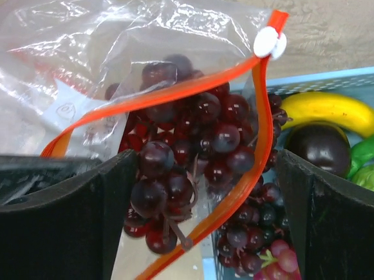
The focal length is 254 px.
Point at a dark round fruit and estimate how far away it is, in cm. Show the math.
Position in the image: (320, 148)
Opposite edges: (293, 128), (350, 159)
Size in the image = √((350 − 293)² + (159 − 128)²) = 65 px
Actual size ≈ 5.8 cm
Distance from the camera = focal length × actual size ÷ size in the image = 254 × 5.8 ÷ 65 = 22.7 cm
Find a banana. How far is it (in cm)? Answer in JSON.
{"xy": [333, 109], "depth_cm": 24.9}
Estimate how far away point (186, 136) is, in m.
0.168
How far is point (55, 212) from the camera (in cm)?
7.0
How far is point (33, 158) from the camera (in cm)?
12.1
